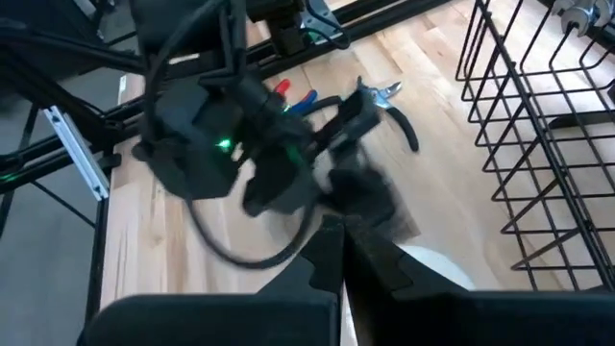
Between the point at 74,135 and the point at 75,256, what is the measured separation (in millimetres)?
1255

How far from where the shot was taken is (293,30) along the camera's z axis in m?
0.48

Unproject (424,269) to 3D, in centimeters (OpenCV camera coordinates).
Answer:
(2.4, 2.0, 6.6)

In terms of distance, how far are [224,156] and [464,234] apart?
0.26 meters

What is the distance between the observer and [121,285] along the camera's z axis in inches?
15.75

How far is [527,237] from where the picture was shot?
0.31 meters

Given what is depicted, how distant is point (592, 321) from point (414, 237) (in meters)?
0.32

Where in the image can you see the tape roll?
[437,264]

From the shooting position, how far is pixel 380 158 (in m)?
0.40

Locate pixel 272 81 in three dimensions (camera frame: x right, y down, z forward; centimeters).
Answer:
(-6.8, -15.5, 52.0)

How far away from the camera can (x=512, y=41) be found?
1.429 ft

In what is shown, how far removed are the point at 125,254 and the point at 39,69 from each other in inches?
10.96

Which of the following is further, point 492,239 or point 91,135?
point 91,135

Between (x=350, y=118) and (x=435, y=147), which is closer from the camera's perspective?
(x=350, y=118)

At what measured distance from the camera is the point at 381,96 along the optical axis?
17.26 inches

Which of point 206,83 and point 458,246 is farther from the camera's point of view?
point 458,246

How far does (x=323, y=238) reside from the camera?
0.272 ft

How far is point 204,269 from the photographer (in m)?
0.38
